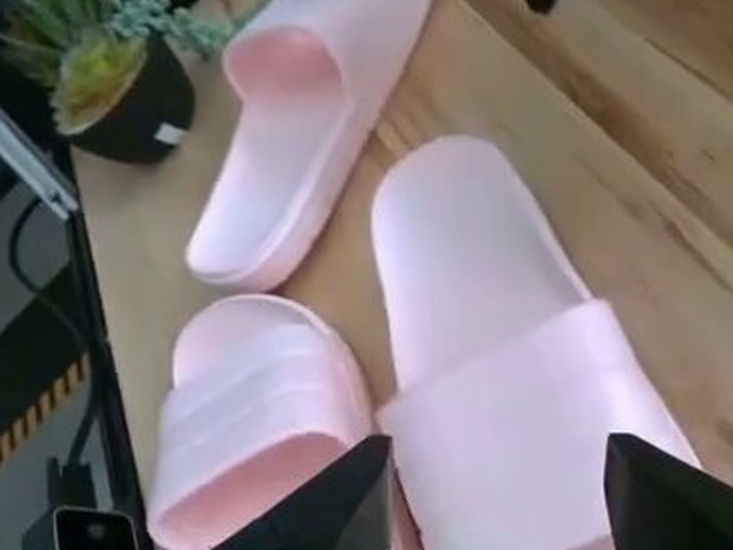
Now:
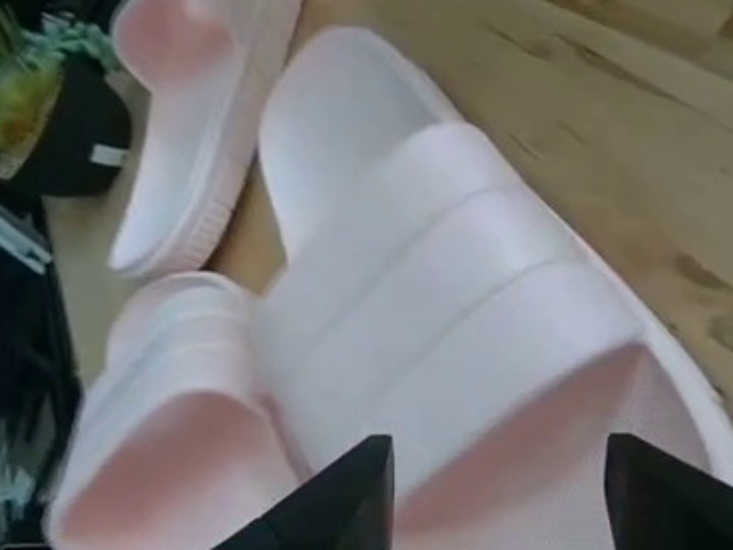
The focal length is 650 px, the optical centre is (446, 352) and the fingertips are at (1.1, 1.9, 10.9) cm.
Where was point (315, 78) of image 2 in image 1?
[440, 177]
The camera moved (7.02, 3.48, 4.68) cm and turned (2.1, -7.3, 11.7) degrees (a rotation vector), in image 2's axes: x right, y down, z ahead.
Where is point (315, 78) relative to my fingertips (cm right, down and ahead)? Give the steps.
Same point in image 1: (440, 177)
Lens distortion: small
Without the rotation = (440, 177) rotated by (-2.1, 7.3, -11.7) degrees = (489, 198)
Disparity in x = 489 - 315 = 174 px
Pixels from centre = 489 - 446 = 43 px
Depth = (focal length * move right - pixels from centre * move ahead) / disparity = (650 * 7.02 - 43 * 4.68) / 174 = (4563 - 201.24) / 174 = 4361.76 / 174 = 25.1 cm
Right of the camera = (x - centre x) * depth / focal length = (315 - 446) * 25.1 / 650 = -5.1 cm
Down from the camera = (y - centre y) * depth / focal length = (78 - 352) * 25.1 / 650 = -10.6 cm
From the fingertips = (right, down, depth) - fingertips = (-5.1, -10.6, 25.1) - (1.1, 1.9, 10.9) = (-6.2, -12.5, 14.2) cm
Between the fingers? no
